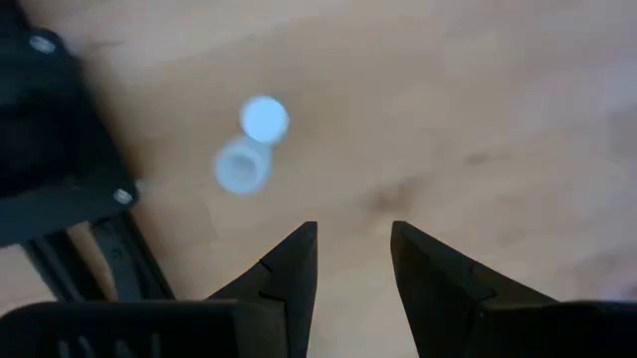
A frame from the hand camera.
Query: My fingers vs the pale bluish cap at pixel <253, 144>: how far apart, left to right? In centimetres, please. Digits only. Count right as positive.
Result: -5.3
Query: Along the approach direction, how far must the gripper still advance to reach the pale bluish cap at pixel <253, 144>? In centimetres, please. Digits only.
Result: 9.9
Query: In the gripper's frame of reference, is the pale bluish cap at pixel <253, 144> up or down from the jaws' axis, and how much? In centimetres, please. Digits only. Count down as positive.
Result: -0.9
